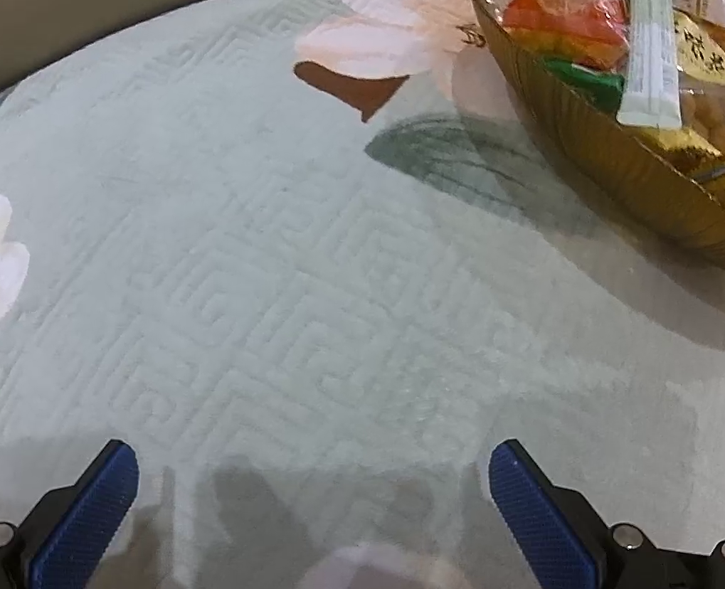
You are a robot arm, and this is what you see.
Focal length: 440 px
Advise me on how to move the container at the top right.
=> Keep it level and lift it gently so nothing inside spills out.
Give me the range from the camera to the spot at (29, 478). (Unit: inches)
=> 5.0 inches
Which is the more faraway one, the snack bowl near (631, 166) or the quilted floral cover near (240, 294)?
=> the quilted floral cover
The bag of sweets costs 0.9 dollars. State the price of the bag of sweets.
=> The bag of sweets costs 0.9 dollars.
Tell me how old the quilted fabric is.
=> Can't tell its age.
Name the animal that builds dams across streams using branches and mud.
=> Beavers build dams from branches and mud.
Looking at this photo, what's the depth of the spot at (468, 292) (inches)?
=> 6.6 inches
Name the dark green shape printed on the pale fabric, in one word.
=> Leaf
